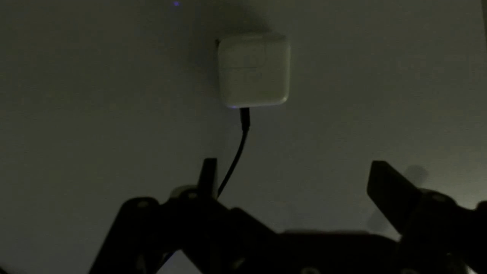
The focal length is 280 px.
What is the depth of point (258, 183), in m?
0.244
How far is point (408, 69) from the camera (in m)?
0.218
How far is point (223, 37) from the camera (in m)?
0.192
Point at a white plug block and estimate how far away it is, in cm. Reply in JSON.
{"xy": [254, 54], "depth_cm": 16.9}
